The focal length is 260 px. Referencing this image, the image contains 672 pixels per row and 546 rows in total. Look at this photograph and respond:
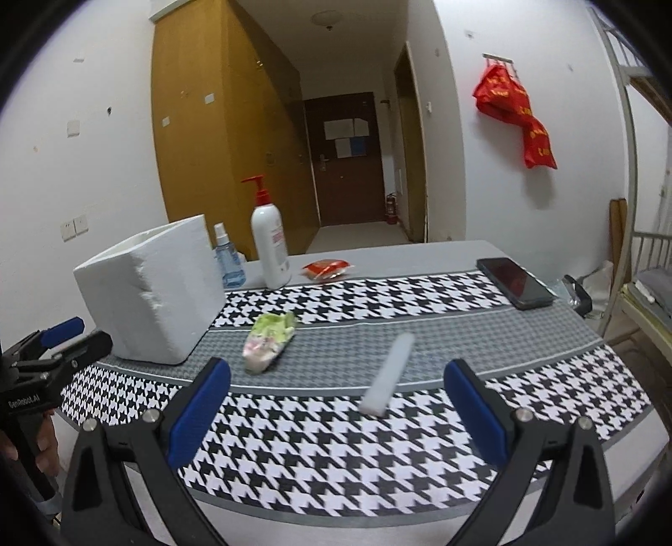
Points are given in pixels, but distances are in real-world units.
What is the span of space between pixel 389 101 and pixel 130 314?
3626 mm

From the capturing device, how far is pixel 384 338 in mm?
297

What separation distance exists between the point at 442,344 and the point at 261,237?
317mm

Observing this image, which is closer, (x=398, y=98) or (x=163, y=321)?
(x=163, y=321)

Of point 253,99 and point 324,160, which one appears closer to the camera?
point 253,99

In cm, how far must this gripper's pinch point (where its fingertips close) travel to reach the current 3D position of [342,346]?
16.7

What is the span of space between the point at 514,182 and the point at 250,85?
6.258 feet

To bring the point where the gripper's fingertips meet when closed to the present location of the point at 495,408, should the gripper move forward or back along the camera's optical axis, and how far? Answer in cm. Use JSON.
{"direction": "back", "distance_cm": 6.1}

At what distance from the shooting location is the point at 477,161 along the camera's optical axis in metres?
1.075

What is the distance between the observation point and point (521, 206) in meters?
1.136

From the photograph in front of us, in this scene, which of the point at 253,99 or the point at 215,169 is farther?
the point at 253,99

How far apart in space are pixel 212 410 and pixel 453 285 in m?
0.383

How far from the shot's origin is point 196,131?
3.908ft

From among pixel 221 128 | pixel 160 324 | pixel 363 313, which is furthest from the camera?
pixel 221 128

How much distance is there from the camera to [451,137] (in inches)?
46.73

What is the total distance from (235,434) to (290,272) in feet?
1.094

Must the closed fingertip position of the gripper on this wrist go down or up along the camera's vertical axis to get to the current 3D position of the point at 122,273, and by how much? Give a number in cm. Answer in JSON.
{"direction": "up", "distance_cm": 5.1}

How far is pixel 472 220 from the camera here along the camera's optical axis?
122.0 centimetres

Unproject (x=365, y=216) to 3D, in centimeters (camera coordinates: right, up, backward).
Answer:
(45.0, 106.9, -388.3)

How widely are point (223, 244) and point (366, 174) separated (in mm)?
3570

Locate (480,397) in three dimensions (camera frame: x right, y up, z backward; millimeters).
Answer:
(52, -40, -76)

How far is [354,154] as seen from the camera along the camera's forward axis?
3459 mm

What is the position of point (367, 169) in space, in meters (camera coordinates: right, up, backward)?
(0.458, 1.730, -3.551)

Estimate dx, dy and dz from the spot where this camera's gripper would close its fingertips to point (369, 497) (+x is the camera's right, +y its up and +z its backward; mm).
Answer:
(22, -111, -4)

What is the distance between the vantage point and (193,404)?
2.89 inches

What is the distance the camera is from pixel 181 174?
1.321m

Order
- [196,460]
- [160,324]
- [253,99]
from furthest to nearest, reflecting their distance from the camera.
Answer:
[253,99] > [160,324] > [196,460]
